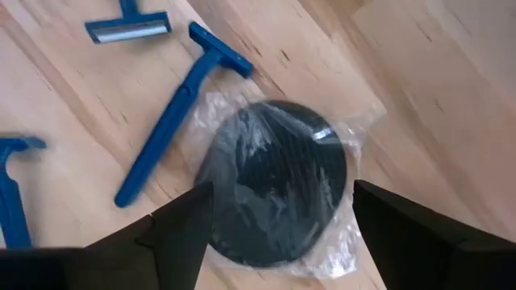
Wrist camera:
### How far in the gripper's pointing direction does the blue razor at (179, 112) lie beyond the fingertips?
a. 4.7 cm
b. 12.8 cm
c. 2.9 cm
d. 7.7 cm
a

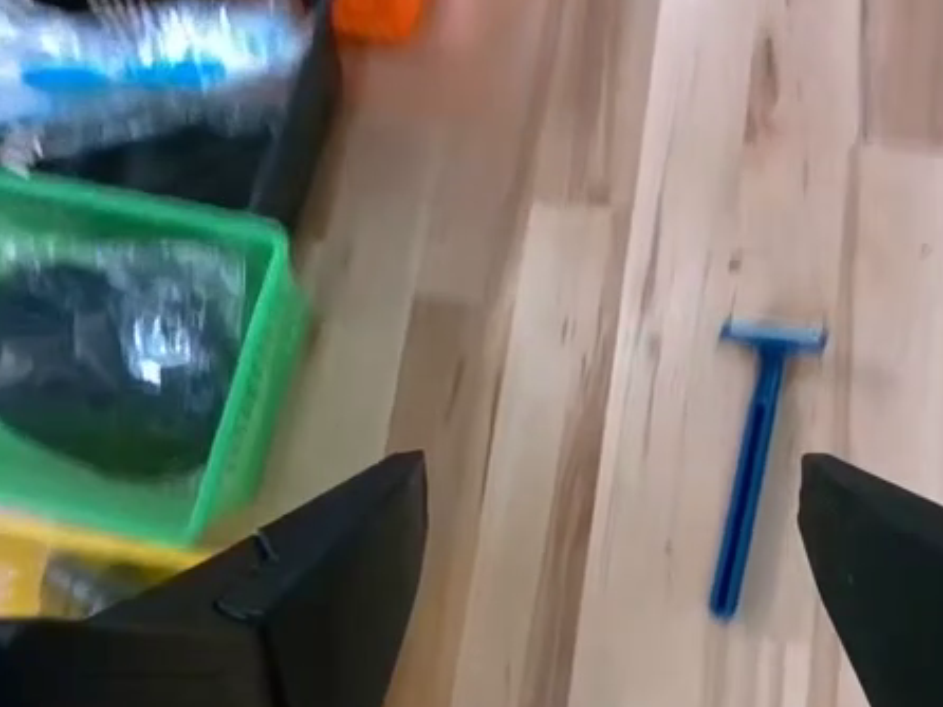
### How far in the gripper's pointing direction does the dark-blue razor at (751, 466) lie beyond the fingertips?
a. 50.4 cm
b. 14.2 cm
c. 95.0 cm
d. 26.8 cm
b

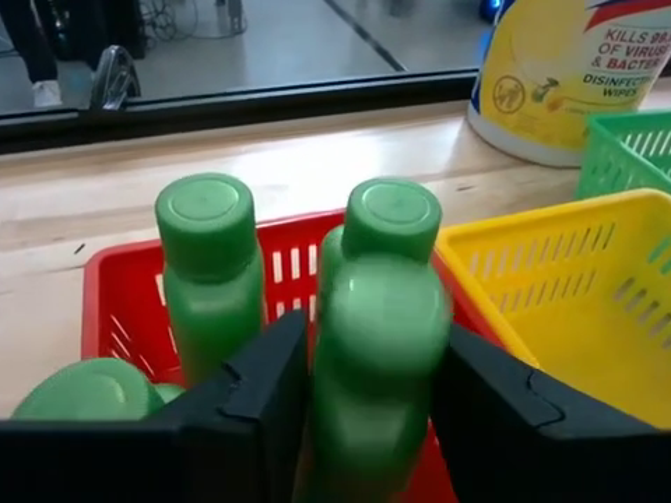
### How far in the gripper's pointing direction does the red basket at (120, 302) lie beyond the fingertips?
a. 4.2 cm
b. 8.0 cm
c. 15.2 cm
a

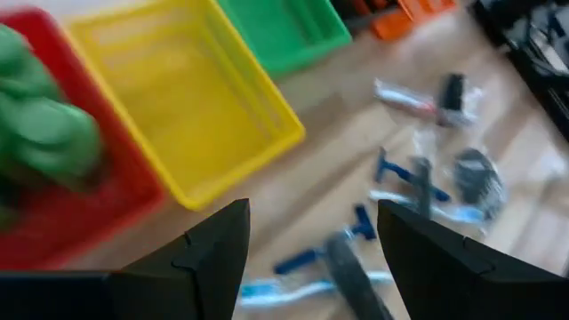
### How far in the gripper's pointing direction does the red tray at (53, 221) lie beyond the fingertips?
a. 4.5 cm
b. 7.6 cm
b

